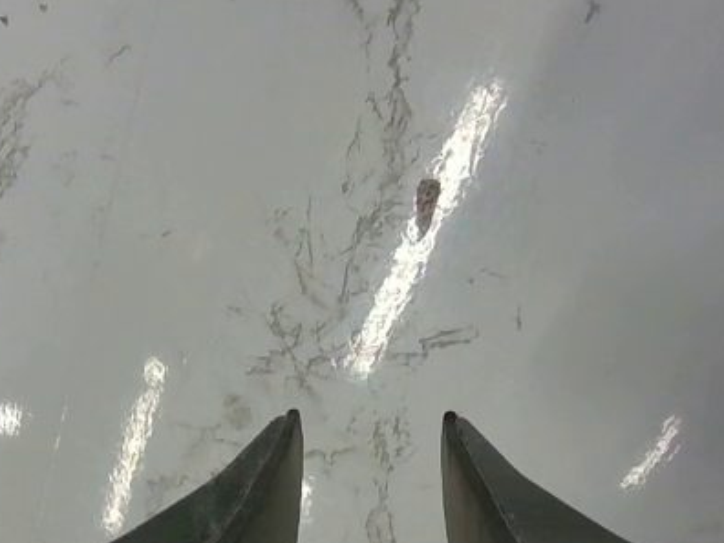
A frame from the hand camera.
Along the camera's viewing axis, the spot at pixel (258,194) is 23.1 cm out.
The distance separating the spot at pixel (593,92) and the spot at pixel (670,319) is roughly 5.8 cm.
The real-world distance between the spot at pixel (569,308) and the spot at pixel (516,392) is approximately 2.9 cm.
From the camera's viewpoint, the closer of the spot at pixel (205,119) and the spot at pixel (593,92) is the spot at pixel (593,92).
